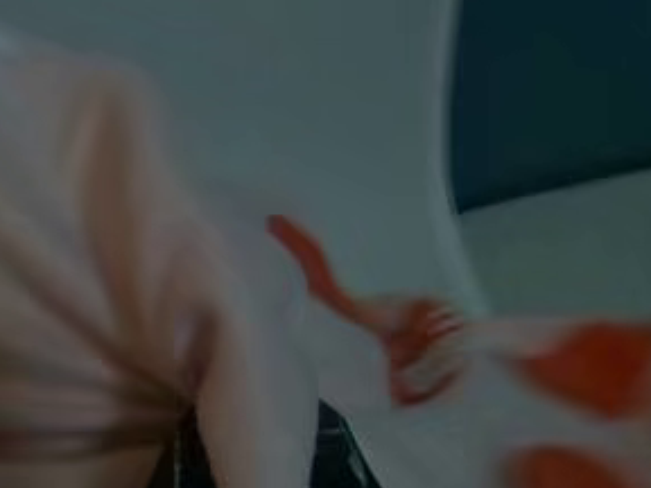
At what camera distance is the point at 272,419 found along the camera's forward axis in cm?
8.0

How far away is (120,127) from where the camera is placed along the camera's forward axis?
11.1 centimetres

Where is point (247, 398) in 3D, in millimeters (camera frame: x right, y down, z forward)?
(-7, 14, 81)

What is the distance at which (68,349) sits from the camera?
0.099m

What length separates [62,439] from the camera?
3.86 inches

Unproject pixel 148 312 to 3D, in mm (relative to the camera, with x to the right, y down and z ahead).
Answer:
(-19, 7, 95)

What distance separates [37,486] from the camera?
0.317 feet

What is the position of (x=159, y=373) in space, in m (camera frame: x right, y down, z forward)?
(-0.017, 0.014, 0.095)

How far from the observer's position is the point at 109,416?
9.9 centimetres

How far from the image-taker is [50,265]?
0.329 feet

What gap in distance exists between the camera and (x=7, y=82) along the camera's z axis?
0.379 ft

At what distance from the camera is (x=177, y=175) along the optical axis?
10.6cm
